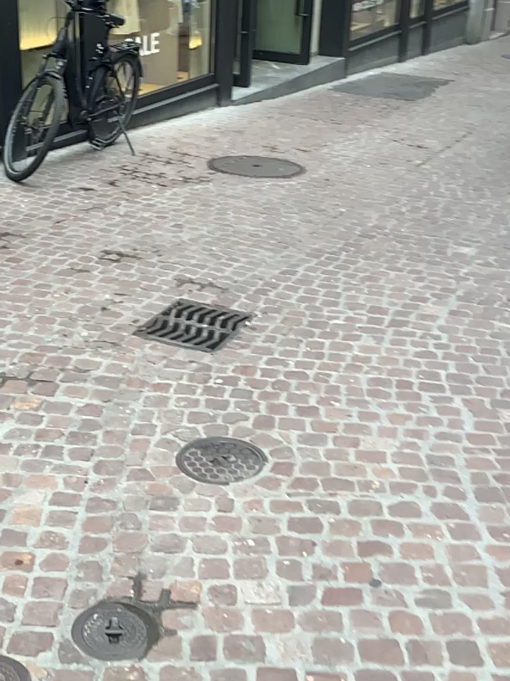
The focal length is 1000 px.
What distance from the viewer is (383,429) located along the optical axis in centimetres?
349

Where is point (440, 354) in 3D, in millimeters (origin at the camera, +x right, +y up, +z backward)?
(748, -54, -4123)

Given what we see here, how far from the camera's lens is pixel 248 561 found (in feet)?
9.00

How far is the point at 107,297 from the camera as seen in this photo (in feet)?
15.1

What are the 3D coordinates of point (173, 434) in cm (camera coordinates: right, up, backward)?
(-28, -32, -341)

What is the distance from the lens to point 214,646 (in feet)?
7.94

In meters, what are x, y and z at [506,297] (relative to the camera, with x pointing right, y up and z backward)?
(1.17, 0.20, -4.74)

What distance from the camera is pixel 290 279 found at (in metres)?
4.95

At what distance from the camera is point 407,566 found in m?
2.75

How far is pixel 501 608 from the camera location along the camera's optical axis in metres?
2.59

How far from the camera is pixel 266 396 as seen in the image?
12.2 ft

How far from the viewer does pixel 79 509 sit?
293cm
